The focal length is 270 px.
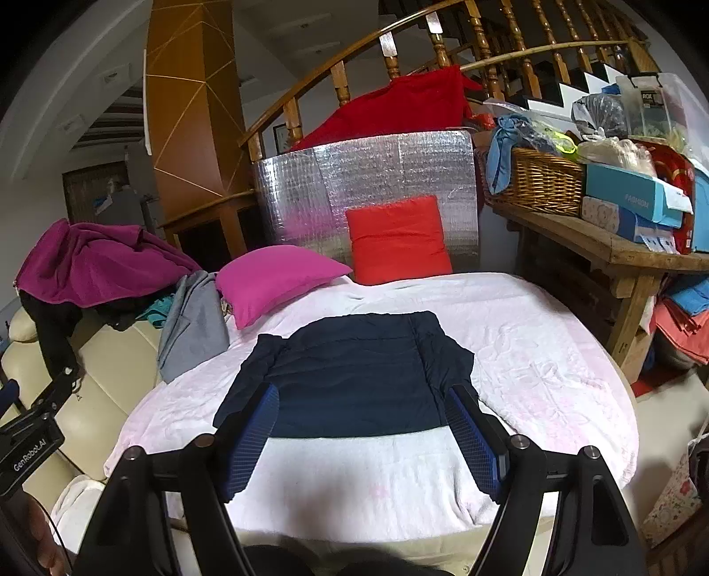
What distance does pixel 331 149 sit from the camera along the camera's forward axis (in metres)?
1.034

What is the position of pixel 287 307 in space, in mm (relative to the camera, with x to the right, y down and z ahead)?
(-231, -7, 861)

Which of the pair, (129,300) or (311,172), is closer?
(129,300)

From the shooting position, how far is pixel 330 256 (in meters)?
1.287

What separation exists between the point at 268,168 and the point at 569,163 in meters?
1.190

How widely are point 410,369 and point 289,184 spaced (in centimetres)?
100.7

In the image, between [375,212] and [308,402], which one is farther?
[375,212]

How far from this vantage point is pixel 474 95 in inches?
37.99

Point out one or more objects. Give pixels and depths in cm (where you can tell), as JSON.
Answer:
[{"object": "cluttered wooden bench", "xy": [621, 239]}, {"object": "dark navy garment", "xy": [355, 377], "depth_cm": 48.6}, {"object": "silver foil panel", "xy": [368, 177], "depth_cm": 110.1}]

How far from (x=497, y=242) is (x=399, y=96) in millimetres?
839

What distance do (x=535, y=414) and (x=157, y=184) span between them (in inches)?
60.64

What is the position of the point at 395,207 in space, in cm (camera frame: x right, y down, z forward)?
(15.8, -44.1, 112.5)

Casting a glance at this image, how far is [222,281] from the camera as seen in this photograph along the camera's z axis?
83.5 centimetres

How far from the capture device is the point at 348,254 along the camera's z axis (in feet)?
4.199

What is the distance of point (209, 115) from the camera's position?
0.785 m

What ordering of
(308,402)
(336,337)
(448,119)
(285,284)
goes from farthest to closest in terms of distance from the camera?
(448,119), (285,284), (336,337), (308,402)

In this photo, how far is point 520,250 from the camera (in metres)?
1.216

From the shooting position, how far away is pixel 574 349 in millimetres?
504
